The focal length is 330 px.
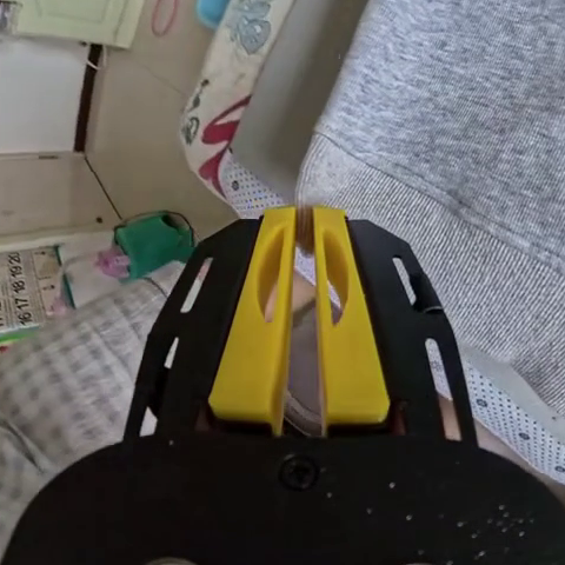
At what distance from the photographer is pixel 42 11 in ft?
3.119

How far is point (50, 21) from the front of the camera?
3.321 feet

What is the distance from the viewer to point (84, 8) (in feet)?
3.482

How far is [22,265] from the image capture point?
1265 mm
